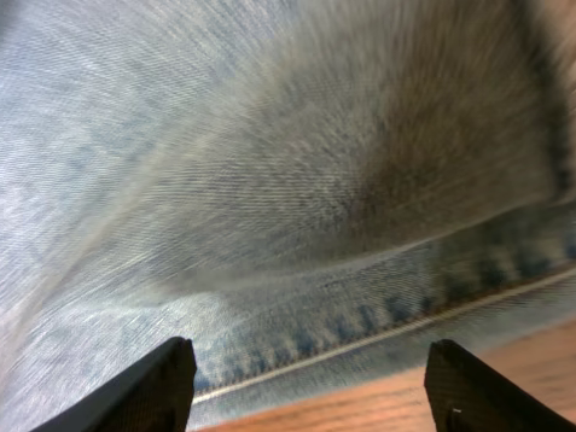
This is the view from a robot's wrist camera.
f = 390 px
[request] How deep is the grey garment at (252, 176) relative to the fingertips, in the gripper's pointing direction? A rough figure will do.
[reply] 3 cm
[request] wrist camera: gripper needs up or down to point at the grey garment at (252, 176)?
[reply] up
[request] Relative to my gripper, is the grey garment at (252, 176) on the left or the right?
[reply] left
